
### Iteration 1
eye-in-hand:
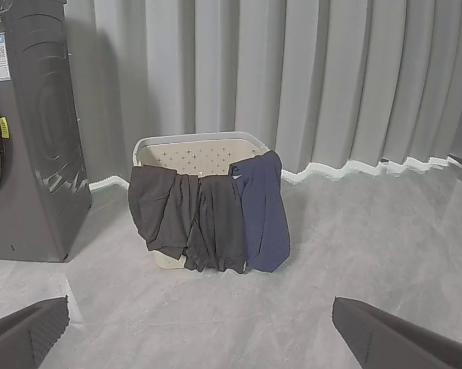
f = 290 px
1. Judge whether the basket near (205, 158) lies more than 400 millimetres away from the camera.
yes

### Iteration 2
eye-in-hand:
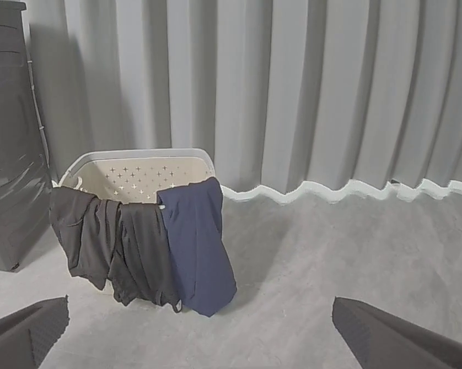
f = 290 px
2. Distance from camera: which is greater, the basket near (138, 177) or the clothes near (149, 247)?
the basket
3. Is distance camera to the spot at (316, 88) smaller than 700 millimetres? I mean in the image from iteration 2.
no
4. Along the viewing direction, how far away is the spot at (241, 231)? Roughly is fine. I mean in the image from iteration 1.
785 millimetres
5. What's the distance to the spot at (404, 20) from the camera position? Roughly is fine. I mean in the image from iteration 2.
930 millimetres
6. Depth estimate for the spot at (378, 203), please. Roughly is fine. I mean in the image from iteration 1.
1258 millimetres
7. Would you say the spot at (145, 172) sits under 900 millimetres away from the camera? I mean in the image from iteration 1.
yes
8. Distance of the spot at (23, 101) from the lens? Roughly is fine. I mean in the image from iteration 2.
796 millimetres
